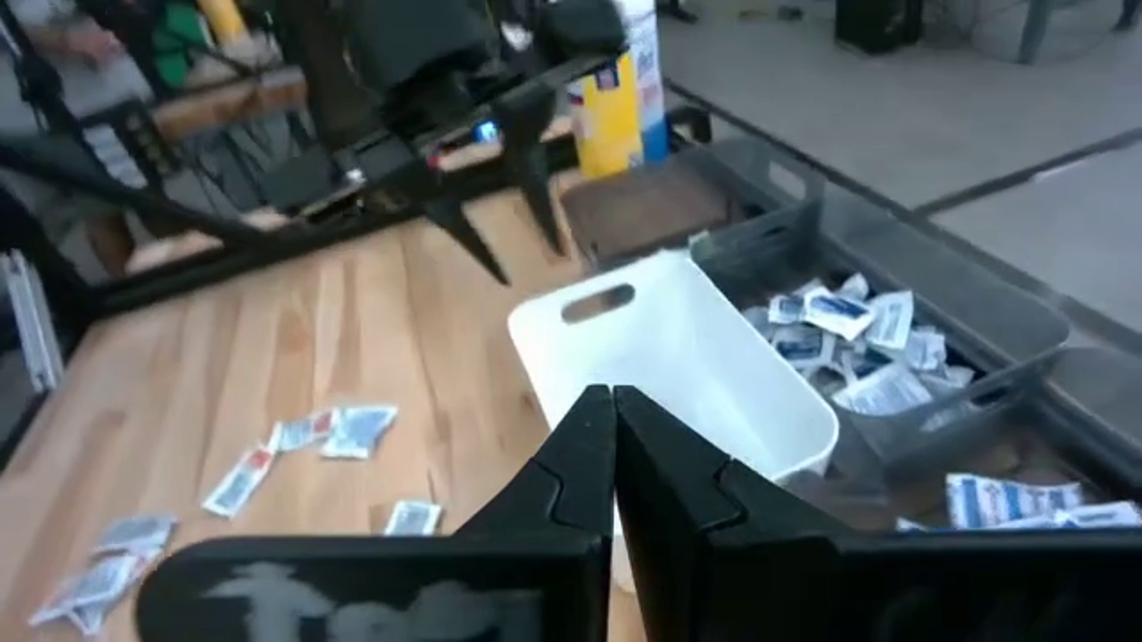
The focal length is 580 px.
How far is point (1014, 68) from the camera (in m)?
2.666
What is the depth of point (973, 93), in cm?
256.3
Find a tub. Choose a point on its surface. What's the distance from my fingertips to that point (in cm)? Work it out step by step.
Where the fingertips would meet: pixel (625, 417), depth ≈ 10.9 cm
Tub: pixel (687, 364), depth ≈ 43.8 cm
Ahead = object depth − fingertip depth = 43.8 − 10.9 = 32.9 cm
Right of the fingertips ≈ 7.9 cm
Down from the fingertips ≈ 1.6 cm
Distance = √(ahead² + right² + down²) = √(32.9² + 7.9² + 1.6²) = 33.9 cm
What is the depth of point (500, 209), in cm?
70.8
